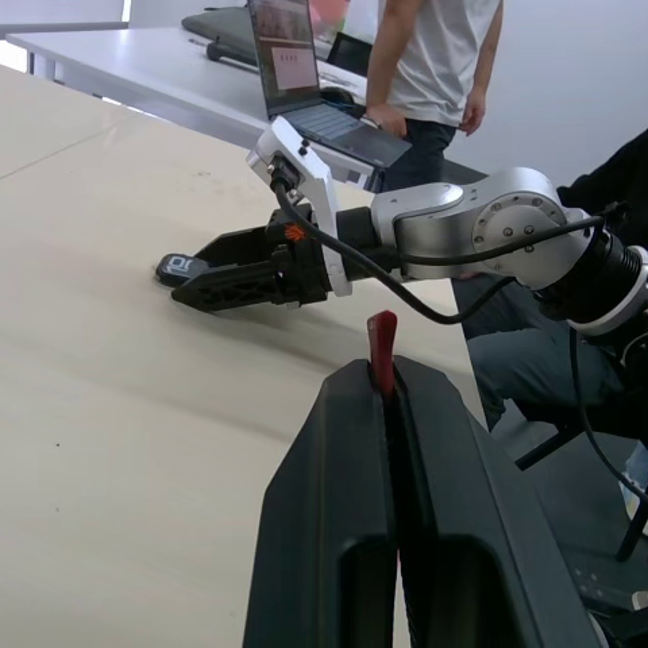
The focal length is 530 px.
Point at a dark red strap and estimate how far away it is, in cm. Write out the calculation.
Position in the image: (381, 354)
Edges: (382, 312), (382, 396)
Apparent size = 396 − 312 = 84 px
Real size ≈ 1.3 cm
Distance from the camera = focal length × real size / apparent size = 530 × 1.3 / 84 = 8.2 cm
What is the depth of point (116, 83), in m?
0.972
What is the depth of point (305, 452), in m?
0.069
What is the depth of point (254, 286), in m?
0.339
